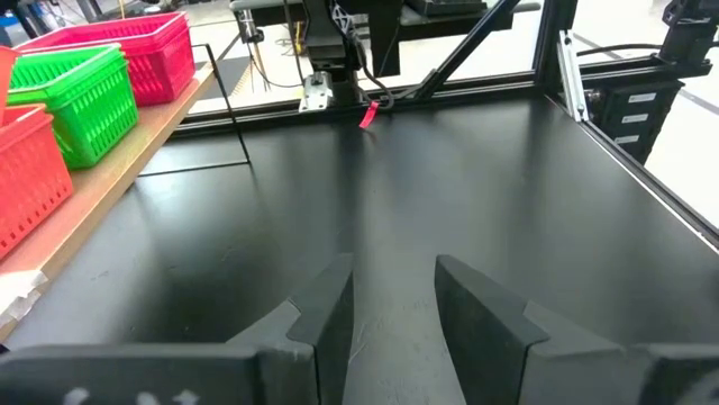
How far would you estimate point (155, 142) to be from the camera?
1.136ft

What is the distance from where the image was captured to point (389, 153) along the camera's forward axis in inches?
21.39

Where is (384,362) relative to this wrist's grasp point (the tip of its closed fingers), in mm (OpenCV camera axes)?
(8, 110, 191)

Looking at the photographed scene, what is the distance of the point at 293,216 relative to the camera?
456 millimetres

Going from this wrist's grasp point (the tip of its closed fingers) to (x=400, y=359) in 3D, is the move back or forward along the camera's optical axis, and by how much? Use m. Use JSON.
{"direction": "forward", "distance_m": 0.192}

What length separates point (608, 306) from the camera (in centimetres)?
31.7

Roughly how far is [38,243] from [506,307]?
0.285 metres

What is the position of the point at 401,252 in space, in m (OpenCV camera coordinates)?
(0.042, 0.050, 0.391)

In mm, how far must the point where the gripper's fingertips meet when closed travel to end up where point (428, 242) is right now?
296

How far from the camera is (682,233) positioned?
36.9 cm

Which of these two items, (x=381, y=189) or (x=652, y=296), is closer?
(x=652, y=296)

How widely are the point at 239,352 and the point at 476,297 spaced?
5.5 cm

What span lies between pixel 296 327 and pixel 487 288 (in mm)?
43

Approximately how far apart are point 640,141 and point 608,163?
33.7 cm

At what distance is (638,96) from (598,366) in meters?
0.789

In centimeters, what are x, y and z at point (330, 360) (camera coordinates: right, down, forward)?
(-0.6, 2.9, 6.9)

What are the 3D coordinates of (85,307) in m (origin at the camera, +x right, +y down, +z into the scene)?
(-0.291, 0.107, 0.379)

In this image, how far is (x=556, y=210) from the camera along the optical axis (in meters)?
0.413

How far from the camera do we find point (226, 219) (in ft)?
1.525

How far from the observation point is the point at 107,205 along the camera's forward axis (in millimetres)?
274

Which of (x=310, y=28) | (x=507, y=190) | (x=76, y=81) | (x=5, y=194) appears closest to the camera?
(x=5, y=194)

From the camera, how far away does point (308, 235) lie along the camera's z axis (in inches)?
16.80

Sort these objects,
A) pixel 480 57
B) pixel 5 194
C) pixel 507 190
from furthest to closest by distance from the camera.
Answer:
pixel 480 57 → pixel 507 190 → pixel 5 194

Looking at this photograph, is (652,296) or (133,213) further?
(133,213)

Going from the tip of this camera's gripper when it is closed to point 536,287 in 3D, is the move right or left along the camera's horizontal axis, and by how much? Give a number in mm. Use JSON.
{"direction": "right", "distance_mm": 153}

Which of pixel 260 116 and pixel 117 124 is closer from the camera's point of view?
pixel 117 124

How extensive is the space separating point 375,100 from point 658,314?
0.500 m
